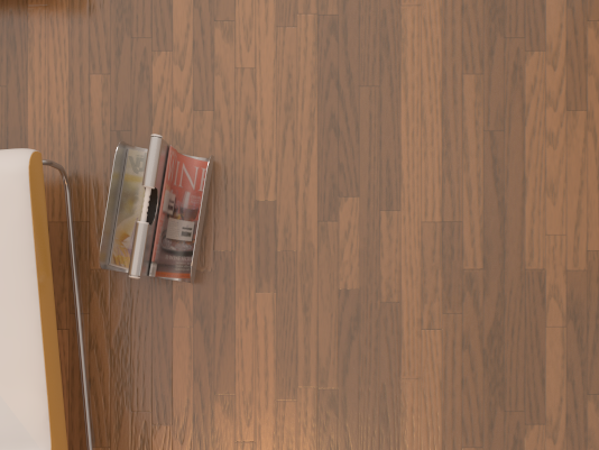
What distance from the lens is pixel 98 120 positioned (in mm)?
2170

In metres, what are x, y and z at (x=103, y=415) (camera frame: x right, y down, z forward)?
(-0.42, 0.41, 2.12)

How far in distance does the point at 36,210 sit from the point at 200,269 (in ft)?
1.38

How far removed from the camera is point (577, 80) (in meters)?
2.14

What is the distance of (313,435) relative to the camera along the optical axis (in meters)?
2.11

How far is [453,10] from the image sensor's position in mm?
2159

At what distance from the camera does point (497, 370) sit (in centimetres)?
210

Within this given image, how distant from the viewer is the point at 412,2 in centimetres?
216

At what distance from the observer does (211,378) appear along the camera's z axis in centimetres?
212

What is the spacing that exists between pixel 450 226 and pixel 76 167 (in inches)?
31.9

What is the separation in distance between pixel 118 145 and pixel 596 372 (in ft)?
3.64

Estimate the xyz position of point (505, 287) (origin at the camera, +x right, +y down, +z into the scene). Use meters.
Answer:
(0.44, 0.13, 2.11)

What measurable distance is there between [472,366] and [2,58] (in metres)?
1.20

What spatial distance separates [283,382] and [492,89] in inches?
30.4

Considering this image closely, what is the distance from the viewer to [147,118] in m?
2.17

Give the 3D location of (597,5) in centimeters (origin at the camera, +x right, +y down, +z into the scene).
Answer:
(64, -47, 215)

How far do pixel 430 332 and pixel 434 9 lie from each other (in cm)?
69

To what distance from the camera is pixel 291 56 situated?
216 cm
